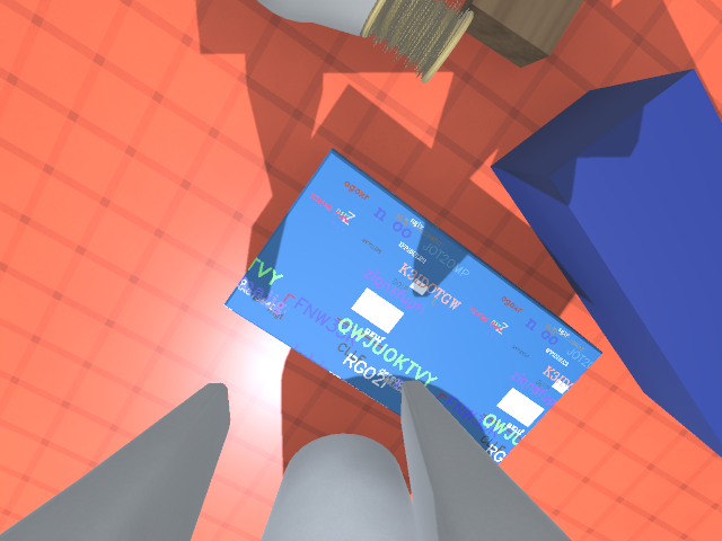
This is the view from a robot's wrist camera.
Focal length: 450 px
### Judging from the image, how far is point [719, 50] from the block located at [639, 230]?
97 mm

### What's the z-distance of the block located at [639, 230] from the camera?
132 mm

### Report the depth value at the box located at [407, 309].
155 mm

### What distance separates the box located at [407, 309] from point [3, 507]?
220 mm

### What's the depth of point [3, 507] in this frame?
213 mm

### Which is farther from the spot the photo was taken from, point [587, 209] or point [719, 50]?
point [719, 50]

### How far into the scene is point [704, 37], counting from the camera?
167 mm

